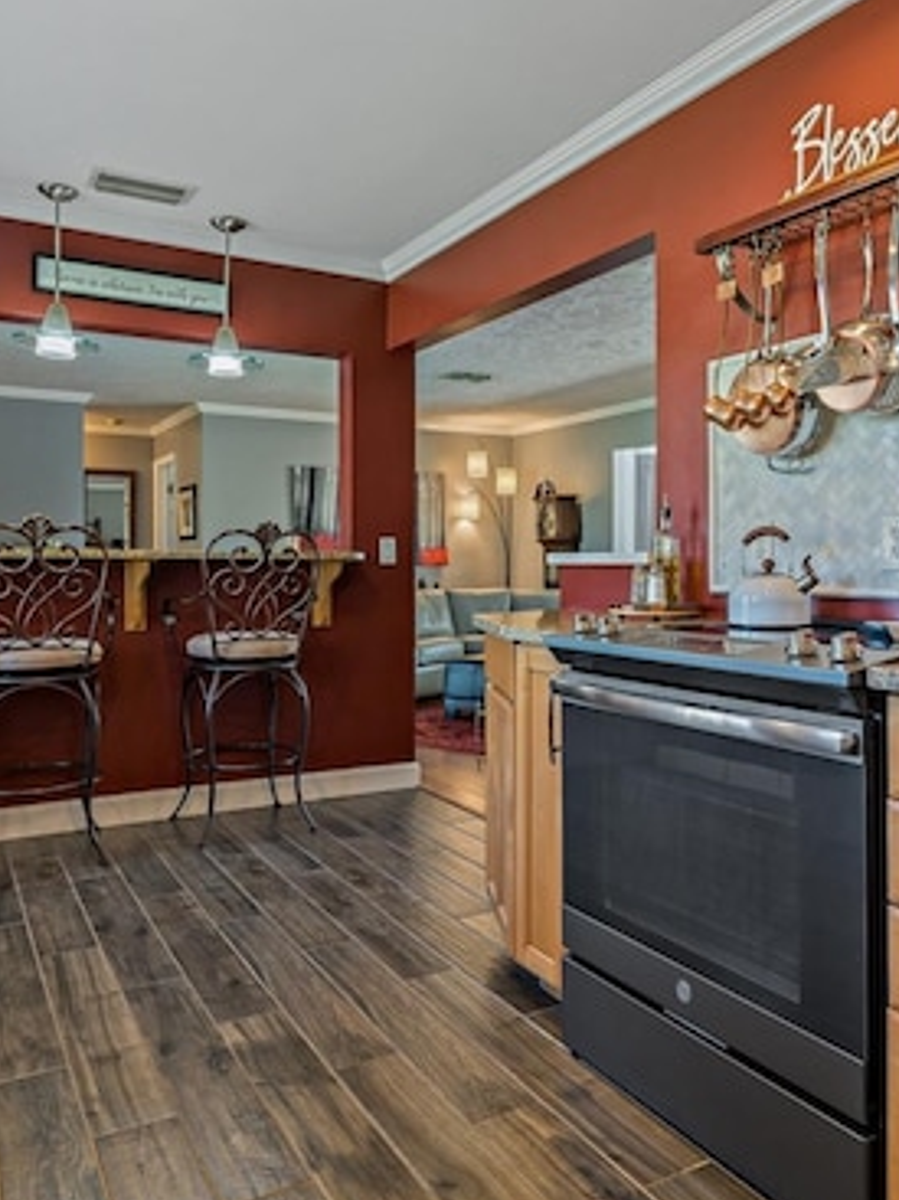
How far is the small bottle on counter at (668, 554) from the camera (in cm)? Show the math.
Edges: (664, 500), (667, 608)
True size ≈ 28.7 cm
Size in pixels = √((667 - 664)² + (608 - 500)²) = 108 px
Focal length ≈ 1010 px
Distance = focal length · true size / size in pixels = 1010 · 28.7 / 108 = 268.4 cm
